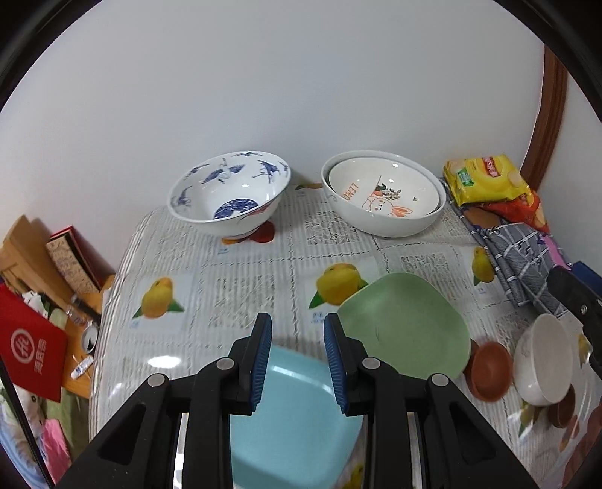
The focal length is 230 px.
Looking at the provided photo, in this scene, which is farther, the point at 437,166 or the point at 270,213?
the point at 437,166

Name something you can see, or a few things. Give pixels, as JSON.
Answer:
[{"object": "red card", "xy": [29, 348]}]

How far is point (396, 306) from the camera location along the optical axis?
0.26 m

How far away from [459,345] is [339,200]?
0.753 feet

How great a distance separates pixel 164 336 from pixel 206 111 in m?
0.35

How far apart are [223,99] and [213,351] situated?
0.37 meters

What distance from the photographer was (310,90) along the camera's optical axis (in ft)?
0.98

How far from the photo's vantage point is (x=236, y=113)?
0.32 m

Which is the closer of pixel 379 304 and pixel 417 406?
pixel 417 406

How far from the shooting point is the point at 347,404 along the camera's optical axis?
0.07 meters

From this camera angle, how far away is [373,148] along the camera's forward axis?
384mm

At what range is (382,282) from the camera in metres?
0.25

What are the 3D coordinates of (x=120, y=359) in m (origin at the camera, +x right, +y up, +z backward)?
(-0.236, -0.131, -0.222)

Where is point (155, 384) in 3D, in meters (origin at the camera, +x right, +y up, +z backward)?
(-0.049, -0.042, -0.061)

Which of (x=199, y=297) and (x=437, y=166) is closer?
(x=199, y=297)

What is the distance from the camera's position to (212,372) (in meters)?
0.07

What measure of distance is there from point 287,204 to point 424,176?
9.75 inches

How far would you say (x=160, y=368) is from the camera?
0.720ft
